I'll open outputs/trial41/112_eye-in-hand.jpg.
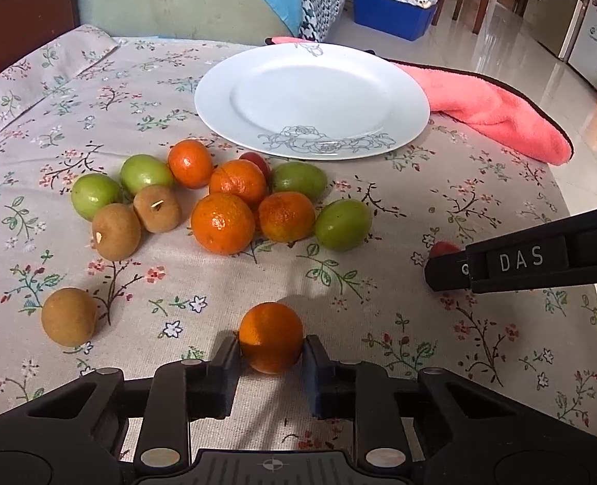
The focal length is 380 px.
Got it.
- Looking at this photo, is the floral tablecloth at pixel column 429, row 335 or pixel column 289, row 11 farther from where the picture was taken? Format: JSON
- {"result": "pixel column 289, row 11"}
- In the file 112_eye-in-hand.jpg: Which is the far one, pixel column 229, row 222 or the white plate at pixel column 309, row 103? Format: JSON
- {"result": "white plate at pixel column 309, row 103"}
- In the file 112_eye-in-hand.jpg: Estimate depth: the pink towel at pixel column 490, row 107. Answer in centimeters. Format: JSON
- {"result_cm": 34.5}
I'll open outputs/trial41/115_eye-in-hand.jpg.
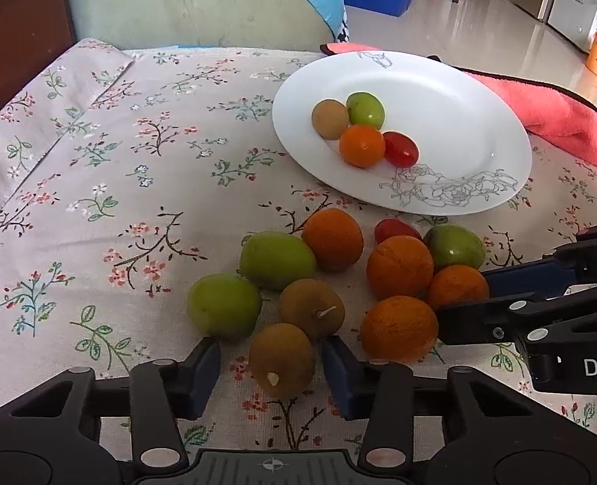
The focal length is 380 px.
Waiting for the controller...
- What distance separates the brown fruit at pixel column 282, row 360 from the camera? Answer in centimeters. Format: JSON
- {"result_cm": 14.6}
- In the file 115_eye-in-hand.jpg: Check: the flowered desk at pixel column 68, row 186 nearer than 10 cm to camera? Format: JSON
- {"result": false}
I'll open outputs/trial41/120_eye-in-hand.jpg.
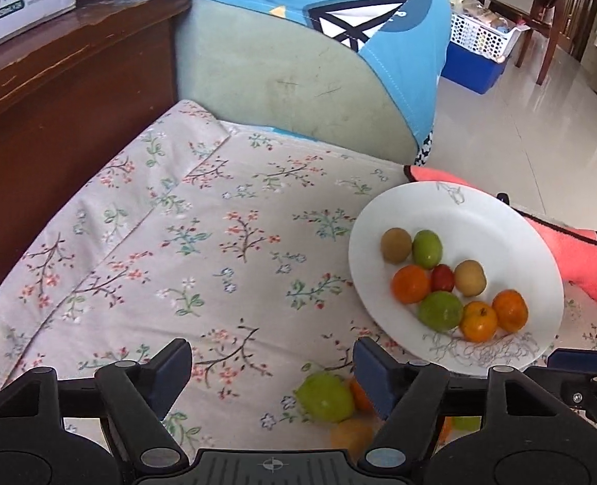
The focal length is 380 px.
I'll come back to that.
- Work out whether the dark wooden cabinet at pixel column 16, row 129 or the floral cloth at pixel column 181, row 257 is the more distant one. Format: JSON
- {"result": "floral cloth"}
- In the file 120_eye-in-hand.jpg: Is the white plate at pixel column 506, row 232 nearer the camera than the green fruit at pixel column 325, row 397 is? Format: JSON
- {"result": false}
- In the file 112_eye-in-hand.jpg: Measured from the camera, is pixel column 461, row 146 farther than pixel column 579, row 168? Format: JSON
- {"result": false}
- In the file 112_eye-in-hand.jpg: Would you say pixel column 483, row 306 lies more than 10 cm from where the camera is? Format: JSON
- {"result": true}
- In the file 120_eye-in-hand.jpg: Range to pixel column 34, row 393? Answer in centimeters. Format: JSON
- {"result_cm": 7.3}
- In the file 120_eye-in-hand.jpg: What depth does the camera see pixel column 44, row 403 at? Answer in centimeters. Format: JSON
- {"result_cm": 6.7}
